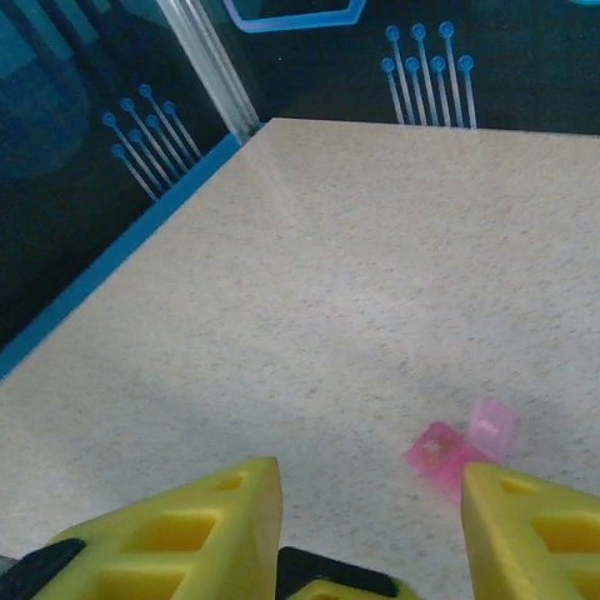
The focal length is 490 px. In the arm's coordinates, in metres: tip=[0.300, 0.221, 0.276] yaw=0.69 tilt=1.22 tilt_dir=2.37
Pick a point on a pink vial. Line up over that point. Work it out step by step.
Pink vial: pixel (456, 449)
Where the gripper would land: below the image
Gap right in the image: about -0.005 m
Gap up in the image: about 0.122 m
Image right, in the arm's axes = (cos(yaw), sin(yaw)) = (cos(0.69), sin(0.69)) = (0.771, 0.637)
Image up, in the arm's axes = (-sin(yaw), cos(yaw)) = (-0.637, 0.771)
Move = gap right * image right + gap up * image up = -0.005 * (0.771, 0.637) + 0.122 * (-0.637, 0.771) = (-0.082, 0.091) m
Target = tip + move = (0.300, 0.221) + (-0.082, 0.091) = (0.218, 0.312) m
Distance to move = sqrt((-0.082)^2 + 0.091^2) = 0.122 m
Already lined up (within 0.02 m)? 0.122 >= 0.02, so no
